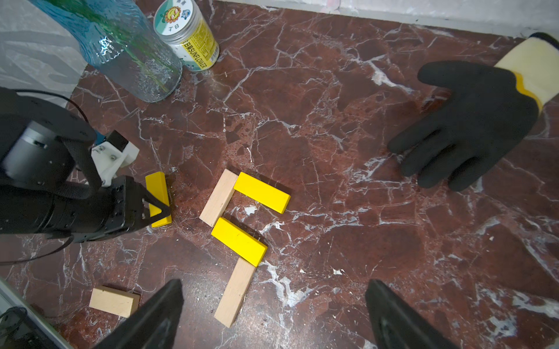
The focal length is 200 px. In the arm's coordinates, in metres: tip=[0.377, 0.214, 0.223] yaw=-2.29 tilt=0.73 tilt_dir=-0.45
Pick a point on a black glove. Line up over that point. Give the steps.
Black glove: pixel (471, 121)
Spot straight below the gripper: (307, 246)
Offset right in the picture ≈ 0.221 m
Offset up in the picture ≈ 0.155 m
Picture right, in the arm's axes = (cos(yaw), sin(yaw)) = (cos(-2.29), sin(-2.29)) = (-0.659, -0.752)
Picture up, in the arm's axes = (-sin(yaw), cos(yaw)) = (0.752, -0.659)
Move = offset right · picture right + offset up · picture up = 0.221 · (-0.659, -0.752) + 0.155 · (0.752, -0.659) = (-0.029, -0.268) m
Goal = tip + move = (0.377, 0.214) + (-0.029, -0.268) = (0.348, -0.054) m
Length of the move = √((-0.029)² + (-0.268)²) = 0.270 m
Lined up before the move (within 0.02 m)? 0.270 ≥ 0.02, so no
